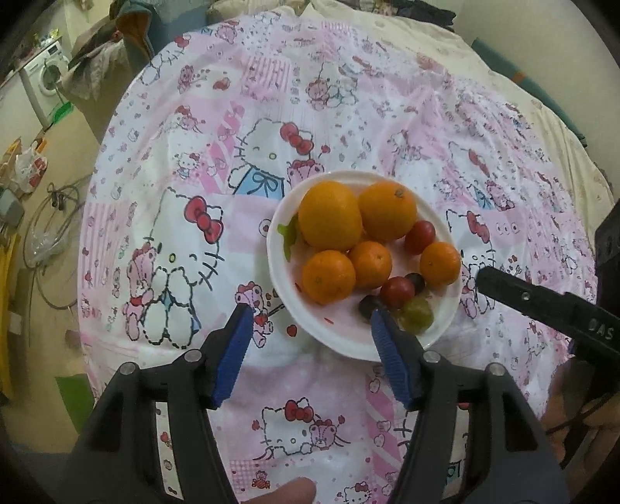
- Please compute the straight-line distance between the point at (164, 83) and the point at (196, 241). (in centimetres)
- around 26.8 cm
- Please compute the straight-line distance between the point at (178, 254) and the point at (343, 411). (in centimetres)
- around 18.8 cm
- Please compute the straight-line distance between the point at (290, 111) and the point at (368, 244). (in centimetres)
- around 22.6 cm
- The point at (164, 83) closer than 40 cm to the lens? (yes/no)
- yes
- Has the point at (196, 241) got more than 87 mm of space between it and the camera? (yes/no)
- yes
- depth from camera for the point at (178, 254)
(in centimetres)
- around 17.0 cm
